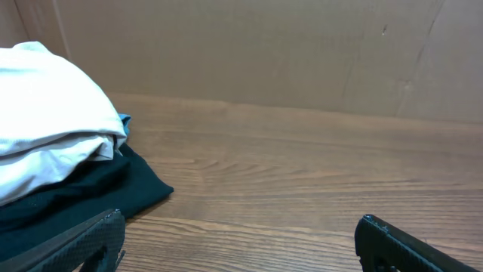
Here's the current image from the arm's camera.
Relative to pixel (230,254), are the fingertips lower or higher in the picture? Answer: higher
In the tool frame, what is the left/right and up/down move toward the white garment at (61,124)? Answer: 17.9 cm left, 2.3 cm down
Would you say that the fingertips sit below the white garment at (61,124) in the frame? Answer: yes
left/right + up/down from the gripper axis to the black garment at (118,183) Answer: 14.9 cm left, 10.7 cm down
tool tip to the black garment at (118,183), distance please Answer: roughly 24.7 cm
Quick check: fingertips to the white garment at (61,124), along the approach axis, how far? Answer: roughly 15.0 cm
